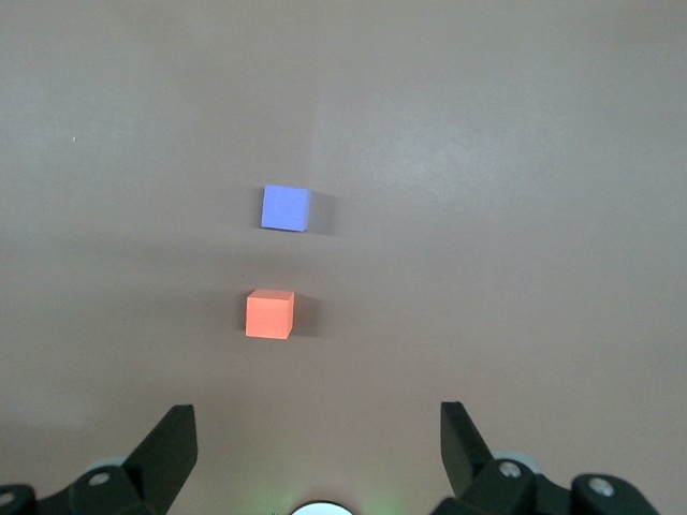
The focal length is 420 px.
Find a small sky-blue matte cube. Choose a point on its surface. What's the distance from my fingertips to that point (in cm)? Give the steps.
Where the fingertips would meet: at (318, 410), depth ~ 16.4 cm
Small sky-blue matte cube: at (284, 204), depth ~ 59.2 cm
Forward = object depth - fingertip depth = 59.2 - 16.4 = 42.8 cm
Right of the fingertips ~ -7.6 cm
Down from the fingertips ~ -13.8 cm
Total distance = sqrt(forward**2 + right**2 + down**2) = sqrt(42.8**2 + (-7.6)**2 + (-13.8)**2) = 45.6 cm
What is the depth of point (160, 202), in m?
0.659
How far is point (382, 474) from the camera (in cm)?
72.1
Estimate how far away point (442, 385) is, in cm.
69.2
